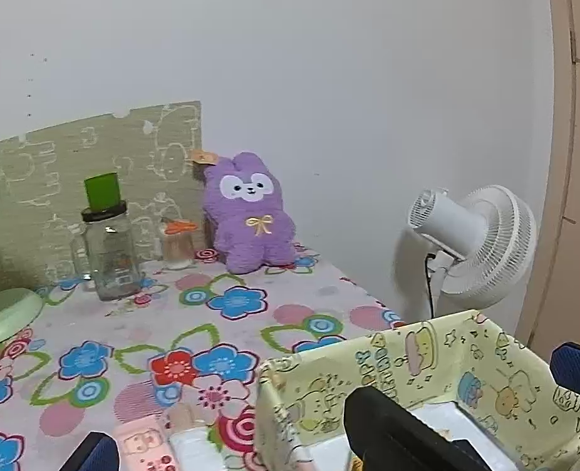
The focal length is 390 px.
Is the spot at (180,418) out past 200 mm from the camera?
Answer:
Yes
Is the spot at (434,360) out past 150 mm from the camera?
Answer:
Yes
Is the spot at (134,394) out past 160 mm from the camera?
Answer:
Yes
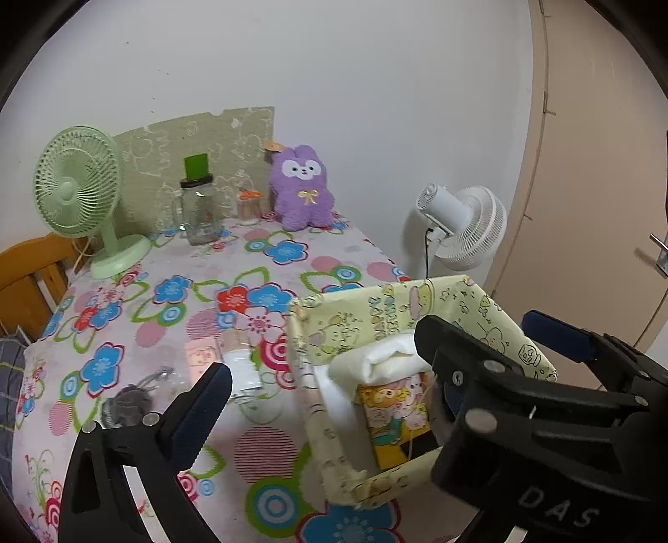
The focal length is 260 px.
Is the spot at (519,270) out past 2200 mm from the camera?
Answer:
No
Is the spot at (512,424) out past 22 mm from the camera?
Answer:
Yes
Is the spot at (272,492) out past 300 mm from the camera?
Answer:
No
